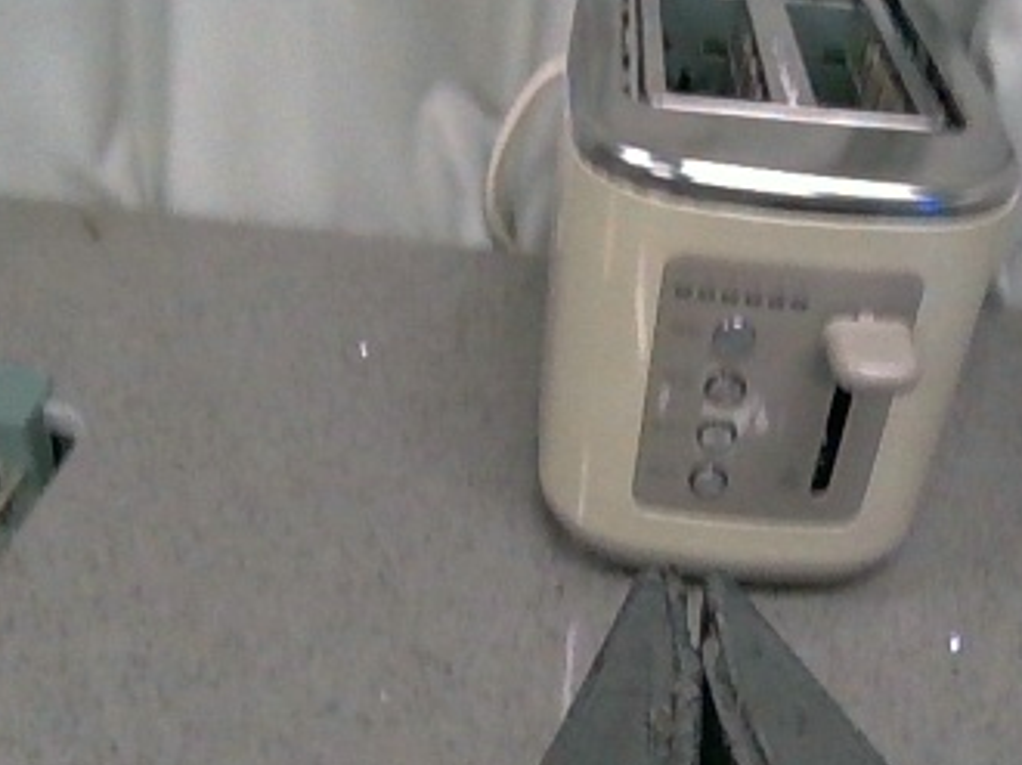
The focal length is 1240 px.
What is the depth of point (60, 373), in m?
0.573
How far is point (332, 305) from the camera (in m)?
0.627
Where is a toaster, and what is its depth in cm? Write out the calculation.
Location: (785, 181)
Opposite edges: (553, 240), (987, 289)
Span in pixels = sqrt((987 - 553)^2 + (289 - 240)^2) = 437 px
Actual span: about 14.5 cm
Distance from the camera = focal length * actual span / span in pixels = 1240 * 14.5 / 437 = 41.1 cm
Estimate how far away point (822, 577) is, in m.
0.475
